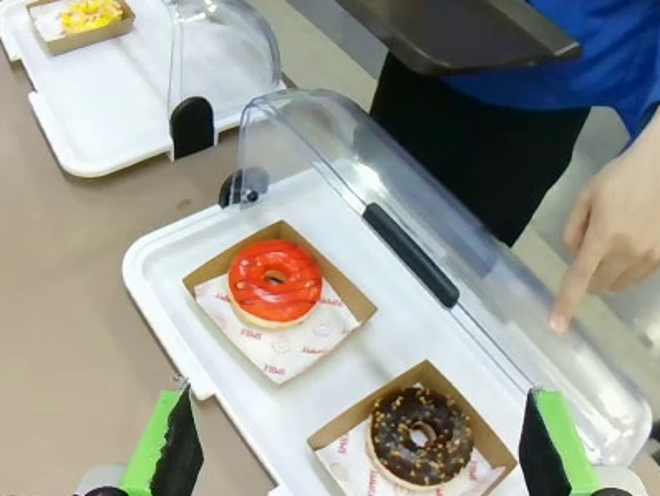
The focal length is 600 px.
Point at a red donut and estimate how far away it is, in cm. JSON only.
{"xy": [274, 282], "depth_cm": 56.7}
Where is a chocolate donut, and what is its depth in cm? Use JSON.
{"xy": [418, 433], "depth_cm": 49.7}
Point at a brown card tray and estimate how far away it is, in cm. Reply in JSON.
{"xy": [327, 450], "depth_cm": 49.4}
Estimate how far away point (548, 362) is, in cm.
38.1
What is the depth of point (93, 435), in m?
0.47
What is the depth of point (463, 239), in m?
0.45
